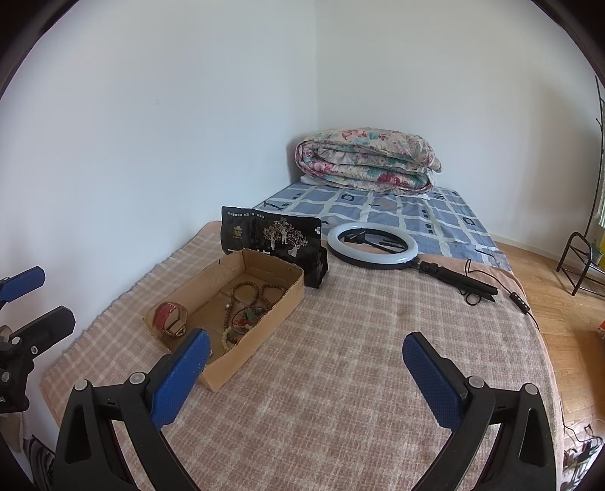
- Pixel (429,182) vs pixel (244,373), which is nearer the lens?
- Pixel (244,373)
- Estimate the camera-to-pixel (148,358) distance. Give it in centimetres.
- About 31.2 centimetres
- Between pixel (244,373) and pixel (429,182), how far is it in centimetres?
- About 114.7 centimetres
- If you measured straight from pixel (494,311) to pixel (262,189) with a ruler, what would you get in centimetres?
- About 97.7 centimetres
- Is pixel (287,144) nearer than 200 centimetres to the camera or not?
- Yes
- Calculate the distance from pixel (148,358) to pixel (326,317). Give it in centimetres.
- About 33.2 centimetres
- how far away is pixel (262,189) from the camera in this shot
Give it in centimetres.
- About 100.4 centimetres
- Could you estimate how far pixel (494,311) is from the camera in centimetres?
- About 38.2 centimetres
